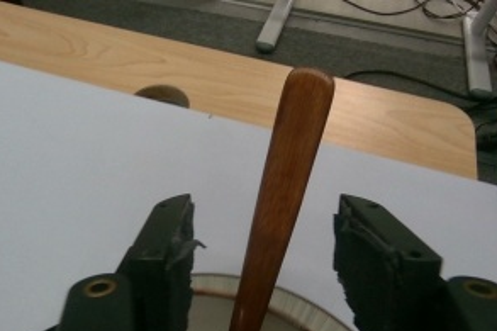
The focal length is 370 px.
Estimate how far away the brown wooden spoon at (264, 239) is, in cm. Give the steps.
Actual size ≈ 1.2 cm
Opposite edges: (250, 235), (288, 246)
Size in pixels = √((288 - 250)² + (246 - 235)²) = 40 px
Depth = focal length × actual size / size in pixels = 370 × 1.2 / 40 = 11.1 cm
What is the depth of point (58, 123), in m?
0.26
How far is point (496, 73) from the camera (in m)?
1.32
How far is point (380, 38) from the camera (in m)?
1.46
